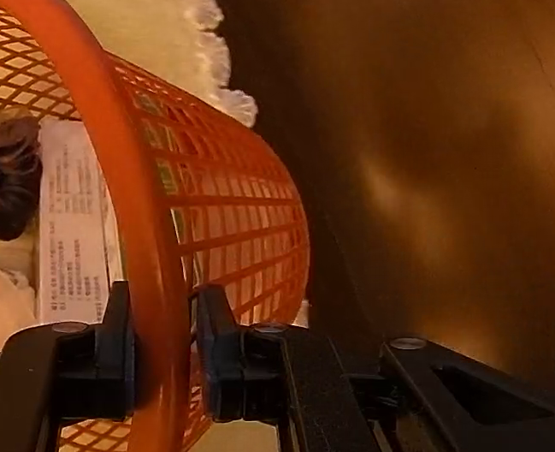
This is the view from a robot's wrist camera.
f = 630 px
<question>what is distance of the floor at <552, 25> to the camera
Options: 57.7 centimeters | 106.6 centimeters | 197.0 centimeters | 31.2 centimeters</question>
<answer>57.7 centimeters</answer>
<question>Is it pixel <445, 416> or pixel <487, 234> that's farther from the camera?
Options: pixel <445, 416> | pixel <487, 234></question>
<answer>pixel <487, 234></answer>
<question>Is pixel <428, 90> set back farther from the camera than pixel <161, 197>?
Options: No | Yes</question>
<answer>Yes</answer>
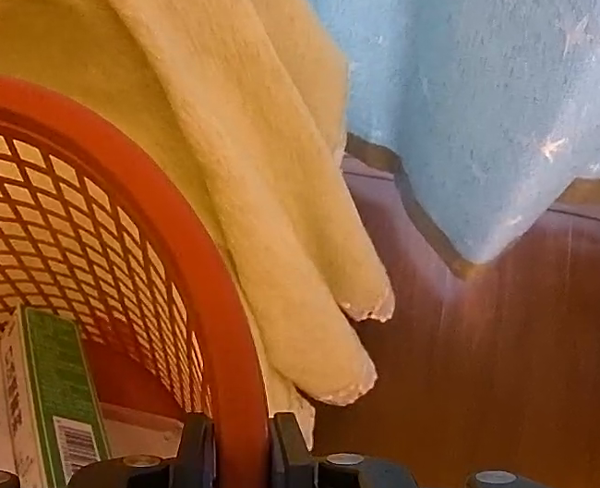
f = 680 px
<question>what is distance of pixel <393, 1> to the camera
Options: 10.6 centimeters | 5.2 centimeters | 43.8 centimeters | 21.6 centimeters</question>
<answer>43.8 centimeters</answer>
<question>Is it pixel <414, 11> or pixel <542, 295> that's farther from the camera?
Options: pixel <414, 11> | pixel <542, 295></question>
<answer>pixel <542, 295></answer>
<question>Is pixel <590, 21> set back farther from the camera than pixel <466, 158>?
Options: No | Yes</question>
<answer>No</answer>
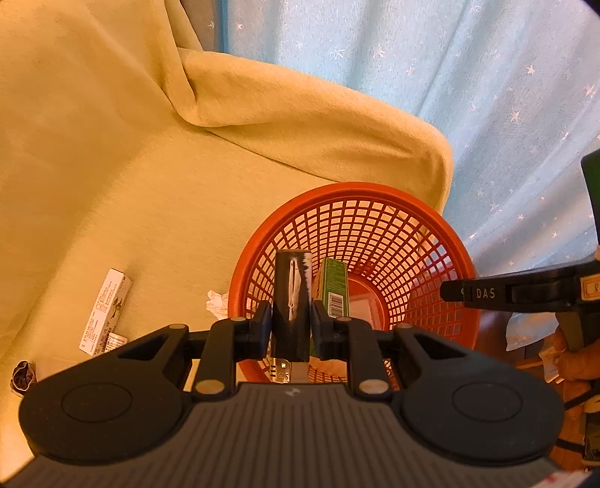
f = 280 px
<question>what is distance of the crumpled tissue at <216, 302> to the camera
Options: 69.7 centimeters | 35.0 centimeters</question>
<answer>35.0 centimeters</answer>
<question>Is it the black tube at <290, 285> or the white carton at <106, 311> that's farther from the camera?
Options: the black tube | the white carton</question>
<answer>the white carton</answer>
<question>Is pixel <216, 66> set back farther from the camera than pixel <483, 214>?
Options: No | Yes</question>
<answer>No</answer>
